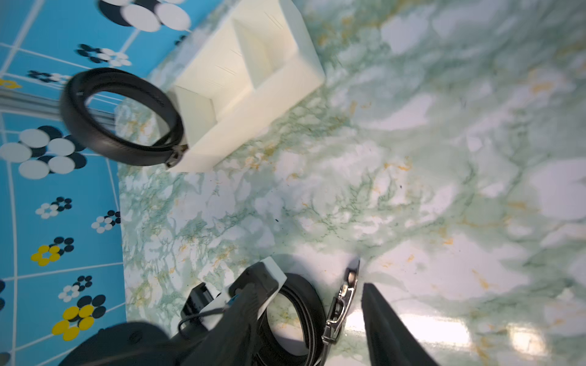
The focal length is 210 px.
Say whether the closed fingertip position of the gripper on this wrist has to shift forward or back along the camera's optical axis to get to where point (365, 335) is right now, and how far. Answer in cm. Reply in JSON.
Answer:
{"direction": "back", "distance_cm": 2.1}

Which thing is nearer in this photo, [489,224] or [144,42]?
[489,224]

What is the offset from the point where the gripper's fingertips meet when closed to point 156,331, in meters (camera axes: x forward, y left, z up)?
(0.049, 0.105, -0.050)

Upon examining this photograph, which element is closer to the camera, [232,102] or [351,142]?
[351,142]

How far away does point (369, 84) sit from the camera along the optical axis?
23.5cm

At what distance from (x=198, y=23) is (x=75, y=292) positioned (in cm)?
72.2

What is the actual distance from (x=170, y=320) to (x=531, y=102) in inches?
24.98

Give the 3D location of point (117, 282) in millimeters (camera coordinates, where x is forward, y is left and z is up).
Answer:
(607, 555, -285)

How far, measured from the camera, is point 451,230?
195 mm

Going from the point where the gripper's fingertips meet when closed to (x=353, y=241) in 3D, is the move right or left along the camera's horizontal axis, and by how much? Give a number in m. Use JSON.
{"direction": "right", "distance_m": 0.058}

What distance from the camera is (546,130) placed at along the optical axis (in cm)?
16.6

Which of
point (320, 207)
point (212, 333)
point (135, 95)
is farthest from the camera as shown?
point (135, 95)

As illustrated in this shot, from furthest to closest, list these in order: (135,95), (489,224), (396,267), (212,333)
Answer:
1. (135,95)
2. (396,267)
3. (489,224)
4. (212,333)

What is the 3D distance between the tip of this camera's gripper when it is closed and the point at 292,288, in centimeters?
16.6

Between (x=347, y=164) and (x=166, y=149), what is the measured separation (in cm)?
26.6

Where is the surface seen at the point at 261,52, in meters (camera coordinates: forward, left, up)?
(0.285, 0.059, 0.165)

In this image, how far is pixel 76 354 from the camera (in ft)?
0.40

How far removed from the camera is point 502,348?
0.18m

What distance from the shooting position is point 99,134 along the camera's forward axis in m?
0.25

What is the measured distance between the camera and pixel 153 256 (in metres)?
0.47

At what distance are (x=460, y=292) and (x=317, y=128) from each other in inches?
8.59

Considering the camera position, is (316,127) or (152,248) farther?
(152,248)

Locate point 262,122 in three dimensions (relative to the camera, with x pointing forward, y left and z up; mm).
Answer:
(297, 59, 77)

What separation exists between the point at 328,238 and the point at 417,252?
0.10 metres

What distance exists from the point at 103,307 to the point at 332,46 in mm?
858

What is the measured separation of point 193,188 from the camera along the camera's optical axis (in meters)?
0.40

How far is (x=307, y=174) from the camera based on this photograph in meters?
0.27
